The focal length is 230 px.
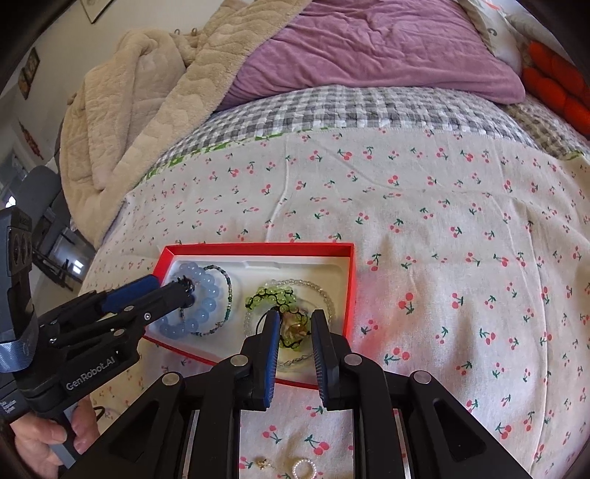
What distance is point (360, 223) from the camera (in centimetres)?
20.3

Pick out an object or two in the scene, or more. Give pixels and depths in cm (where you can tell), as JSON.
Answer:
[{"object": "green bead bracelet", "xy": [273, 294]}, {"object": "bedspread", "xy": [442, 258], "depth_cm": 16.5}, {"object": "beige blanket", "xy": [140, 110], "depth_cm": 48.0}]

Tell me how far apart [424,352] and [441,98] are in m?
0.404

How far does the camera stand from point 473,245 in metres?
0.161

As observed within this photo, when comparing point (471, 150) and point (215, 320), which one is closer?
point (215, 320)

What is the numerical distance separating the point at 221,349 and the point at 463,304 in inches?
7.48

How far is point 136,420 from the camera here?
0.043 metres

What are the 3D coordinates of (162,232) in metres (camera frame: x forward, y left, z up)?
(0.277, 0.187, 0.038)

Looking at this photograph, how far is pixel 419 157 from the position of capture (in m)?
0.222

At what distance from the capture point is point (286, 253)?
0.166m

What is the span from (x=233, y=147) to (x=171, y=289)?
0.240 metres

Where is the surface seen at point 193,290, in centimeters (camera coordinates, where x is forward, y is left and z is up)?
(17.8, 8.7, -2.7)

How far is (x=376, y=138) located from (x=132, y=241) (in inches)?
15.71

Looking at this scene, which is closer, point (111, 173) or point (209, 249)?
point (209, 249)

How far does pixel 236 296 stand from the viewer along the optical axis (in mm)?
168

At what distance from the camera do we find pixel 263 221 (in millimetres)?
240

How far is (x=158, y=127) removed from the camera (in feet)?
1.421

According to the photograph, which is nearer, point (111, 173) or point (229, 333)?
point (229, 333)
